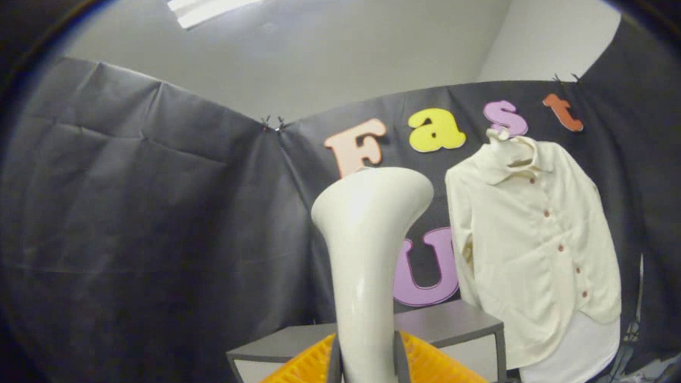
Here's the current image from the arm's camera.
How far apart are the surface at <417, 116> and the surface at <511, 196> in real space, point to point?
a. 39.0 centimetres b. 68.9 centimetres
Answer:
b
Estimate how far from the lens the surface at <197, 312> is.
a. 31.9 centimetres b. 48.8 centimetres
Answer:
b
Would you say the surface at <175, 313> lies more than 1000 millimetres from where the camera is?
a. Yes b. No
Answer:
b
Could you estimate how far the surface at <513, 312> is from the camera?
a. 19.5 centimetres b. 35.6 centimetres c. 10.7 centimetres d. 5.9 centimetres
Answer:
b
